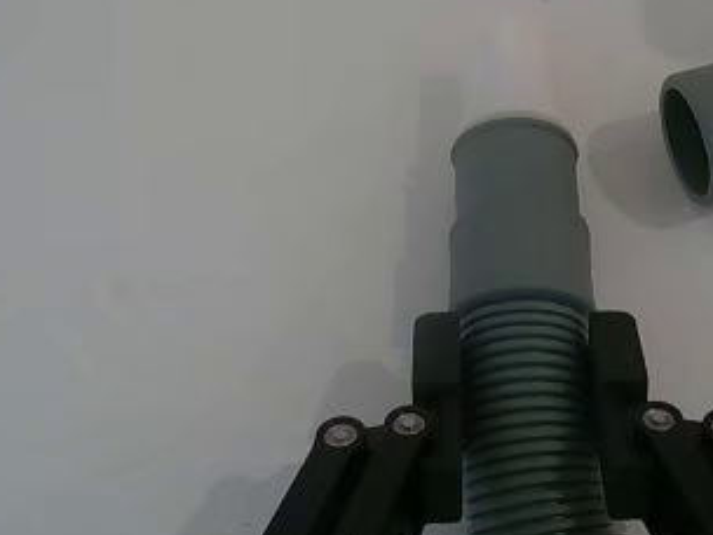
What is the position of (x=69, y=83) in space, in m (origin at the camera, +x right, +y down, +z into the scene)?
(-0.060, -0.039, 0.206)

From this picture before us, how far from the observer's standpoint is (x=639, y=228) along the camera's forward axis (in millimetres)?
181

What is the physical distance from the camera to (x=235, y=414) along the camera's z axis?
178 mm

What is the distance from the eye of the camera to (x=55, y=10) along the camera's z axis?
21.3cm

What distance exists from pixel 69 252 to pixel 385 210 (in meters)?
0.063

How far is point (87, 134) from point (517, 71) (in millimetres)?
90

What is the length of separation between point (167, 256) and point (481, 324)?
70 mm

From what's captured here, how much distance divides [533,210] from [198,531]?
82mm

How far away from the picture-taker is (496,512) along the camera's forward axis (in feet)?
0.462

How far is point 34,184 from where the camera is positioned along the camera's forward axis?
0.651 ft

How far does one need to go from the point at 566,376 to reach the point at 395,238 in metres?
0.055

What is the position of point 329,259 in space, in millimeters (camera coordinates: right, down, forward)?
(-5, -2, 186)

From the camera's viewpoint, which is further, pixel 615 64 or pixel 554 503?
pixel 615 64

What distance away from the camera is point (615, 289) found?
17.6 cm

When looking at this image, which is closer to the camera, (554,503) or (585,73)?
(554,503)

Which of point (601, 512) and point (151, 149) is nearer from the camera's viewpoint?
point (601, 512)

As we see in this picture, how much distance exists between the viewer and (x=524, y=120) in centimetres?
17.2

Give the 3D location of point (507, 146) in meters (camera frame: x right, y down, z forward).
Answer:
(0.028, -0.023, 0.170)

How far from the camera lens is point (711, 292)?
0.570 ft

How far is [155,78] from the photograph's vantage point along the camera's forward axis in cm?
20.5

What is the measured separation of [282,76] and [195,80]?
1.8cm
